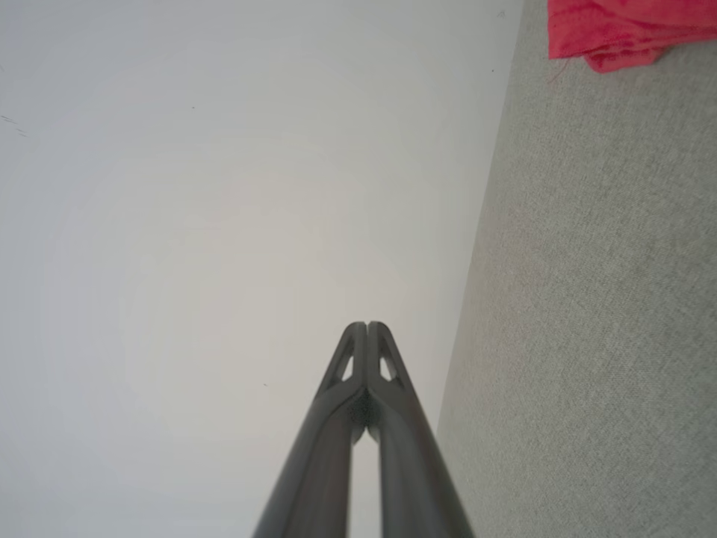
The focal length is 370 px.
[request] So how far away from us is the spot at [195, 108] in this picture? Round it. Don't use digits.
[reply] Forty-eight centimetres.
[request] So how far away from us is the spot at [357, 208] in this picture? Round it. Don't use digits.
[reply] Fifty-five centimetres.
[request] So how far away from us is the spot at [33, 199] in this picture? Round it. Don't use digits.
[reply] Fifty-one centimetres.
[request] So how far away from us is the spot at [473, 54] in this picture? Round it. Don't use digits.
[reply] Forty-nine centimetres.
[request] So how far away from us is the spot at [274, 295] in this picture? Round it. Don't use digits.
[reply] Sixty centimetres.
